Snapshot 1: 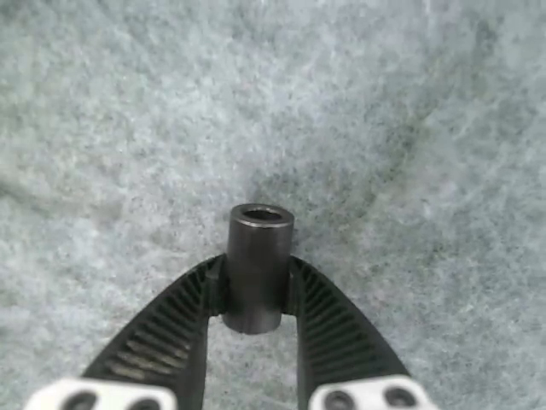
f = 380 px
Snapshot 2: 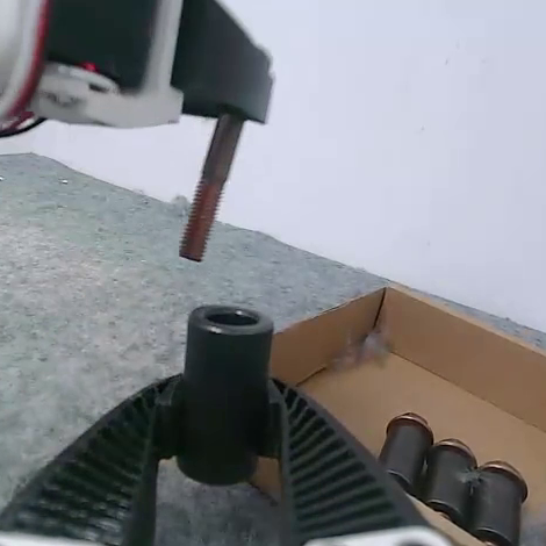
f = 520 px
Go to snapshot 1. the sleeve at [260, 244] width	0.7 inches
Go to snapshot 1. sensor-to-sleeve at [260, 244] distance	4.2 inches
